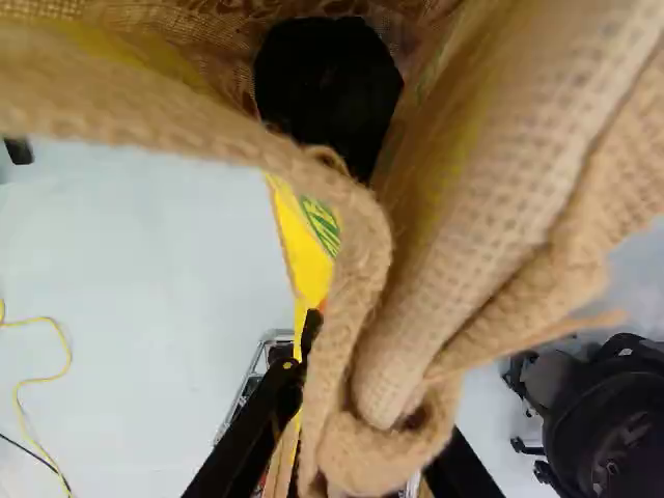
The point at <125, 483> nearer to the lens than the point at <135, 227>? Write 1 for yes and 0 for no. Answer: 0
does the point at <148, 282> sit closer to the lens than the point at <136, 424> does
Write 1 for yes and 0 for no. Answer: 1
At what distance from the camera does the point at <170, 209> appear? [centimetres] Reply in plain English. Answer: The point at <170, 209> appears at a camera distance of 99.8 cm.
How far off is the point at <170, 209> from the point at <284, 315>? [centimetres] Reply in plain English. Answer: The point at <284, 315> and the point at <170, 209> are 64.6 cm apart.
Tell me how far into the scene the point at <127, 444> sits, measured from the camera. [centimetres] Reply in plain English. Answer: Relative to the camera, the point at <127, 444> sits at a depth of 131.0 cm.
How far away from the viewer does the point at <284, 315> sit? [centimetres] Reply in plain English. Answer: The camera is separated from the point at <284, 315> by 113.7 cm.
